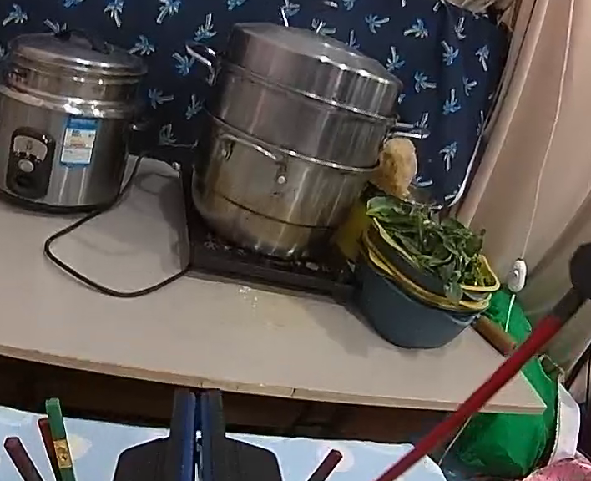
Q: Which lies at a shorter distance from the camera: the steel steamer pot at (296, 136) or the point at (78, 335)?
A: the point at (78, 335)
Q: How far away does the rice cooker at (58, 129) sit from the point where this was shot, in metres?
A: approximately 0.679 m
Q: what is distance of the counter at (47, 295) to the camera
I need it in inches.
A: approximately 23.0 in
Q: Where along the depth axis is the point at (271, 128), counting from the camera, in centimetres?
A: approximately 69.9 cm
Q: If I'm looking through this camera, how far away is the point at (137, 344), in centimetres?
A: approximately 57.4 cm
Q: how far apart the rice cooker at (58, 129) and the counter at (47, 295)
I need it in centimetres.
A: approximately 25.5 cm
